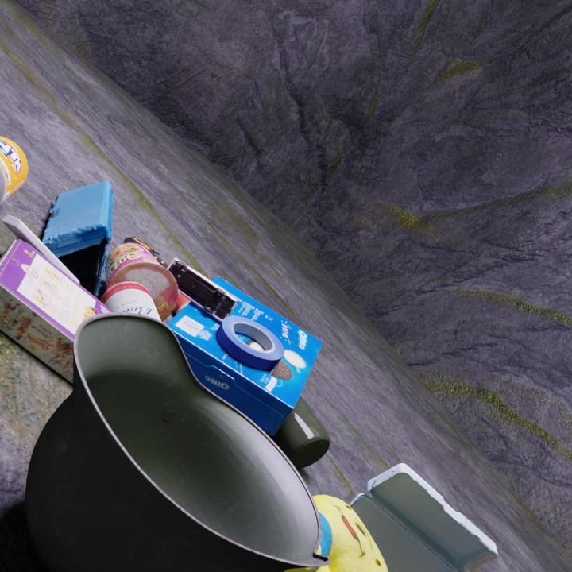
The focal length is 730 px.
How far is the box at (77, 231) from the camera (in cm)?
104.1
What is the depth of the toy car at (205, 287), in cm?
101.8
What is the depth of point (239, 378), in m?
1.005
